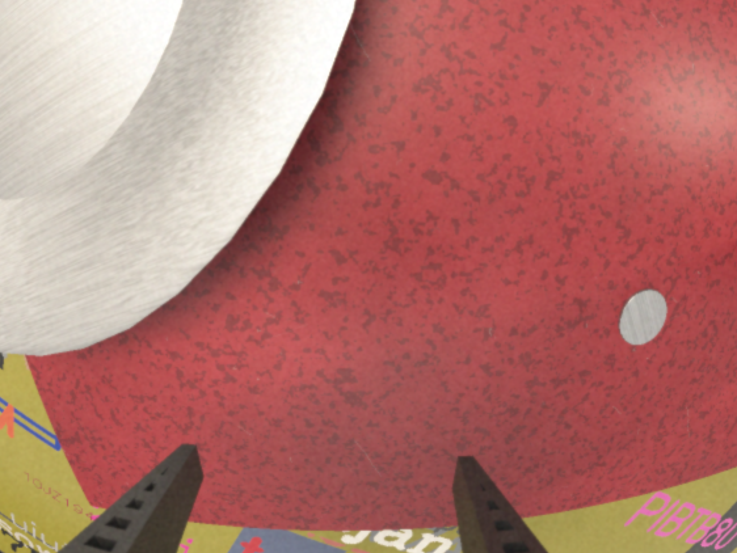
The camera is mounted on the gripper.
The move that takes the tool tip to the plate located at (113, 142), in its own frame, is 7.3 cm left, 8.3 cm up and 4.8 cm forward.
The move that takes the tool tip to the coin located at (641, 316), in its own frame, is 11.6 cm right, 2.0 cm up and 5.4 cm forward.
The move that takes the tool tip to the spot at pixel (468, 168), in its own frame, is 4.2 cm right, 7.0 cm up and 5.5 cm forward.
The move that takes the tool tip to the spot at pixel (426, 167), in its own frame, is 2.8 cm right, 7.0 cm up and 5.4 cm forward.
